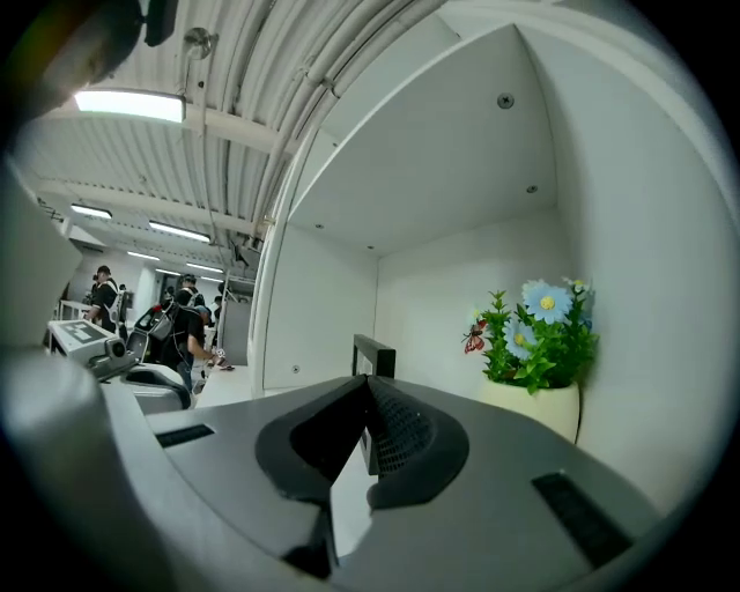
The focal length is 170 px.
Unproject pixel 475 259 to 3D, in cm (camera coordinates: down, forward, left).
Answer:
(-5.5, 26.5, -17.7)

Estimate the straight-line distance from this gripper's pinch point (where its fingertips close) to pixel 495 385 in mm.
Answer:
144

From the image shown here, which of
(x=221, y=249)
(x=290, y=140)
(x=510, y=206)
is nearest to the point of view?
(x=510, y=206)

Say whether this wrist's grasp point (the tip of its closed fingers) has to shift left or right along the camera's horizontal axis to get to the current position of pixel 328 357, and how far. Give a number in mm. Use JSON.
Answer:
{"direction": "left", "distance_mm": 77}

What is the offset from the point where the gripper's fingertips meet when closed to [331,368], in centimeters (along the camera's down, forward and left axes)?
(10.5, 23.5, 7.3)

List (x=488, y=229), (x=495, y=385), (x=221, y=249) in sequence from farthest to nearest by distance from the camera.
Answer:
1. (x=221, y=249)
2. (x=488, y=229)
3. (x=495, y=385)

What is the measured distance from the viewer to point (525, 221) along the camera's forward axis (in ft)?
0.671

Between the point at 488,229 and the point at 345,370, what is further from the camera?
the point at 345,370

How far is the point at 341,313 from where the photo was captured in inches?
14.61

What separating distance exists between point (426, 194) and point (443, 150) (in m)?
0.071

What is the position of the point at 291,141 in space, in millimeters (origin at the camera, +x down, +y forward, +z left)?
(-1217, 1078, 628)

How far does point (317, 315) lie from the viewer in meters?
0.336

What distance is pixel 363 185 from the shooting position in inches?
8.20

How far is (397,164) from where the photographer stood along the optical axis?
0.171 meters

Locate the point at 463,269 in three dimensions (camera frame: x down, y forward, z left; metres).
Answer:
(-0.039, 0.280, -0.161)

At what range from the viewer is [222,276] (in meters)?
3.372

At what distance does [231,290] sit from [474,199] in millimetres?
3698

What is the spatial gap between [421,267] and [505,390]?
0.864 ft

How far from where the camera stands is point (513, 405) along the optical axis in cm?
11.8

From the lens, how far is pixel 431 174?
0.583 ft

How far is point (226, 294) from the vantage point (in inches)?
91.55

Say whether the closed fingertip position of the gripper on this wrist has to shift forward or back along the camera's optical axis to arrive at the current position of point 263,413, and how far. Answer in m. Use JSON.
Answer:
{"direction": "back", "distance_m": 0.056}

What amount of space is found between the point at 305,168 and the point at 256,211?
1962mm

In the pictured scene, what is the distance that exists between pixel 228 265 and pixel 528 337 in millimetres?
4641

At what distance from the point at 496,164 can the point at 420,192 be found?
0.101 metres

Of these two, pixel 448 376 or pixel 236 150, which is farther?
pixel 236 150

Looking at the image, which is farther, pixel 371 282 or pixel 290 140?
pixel 290 140
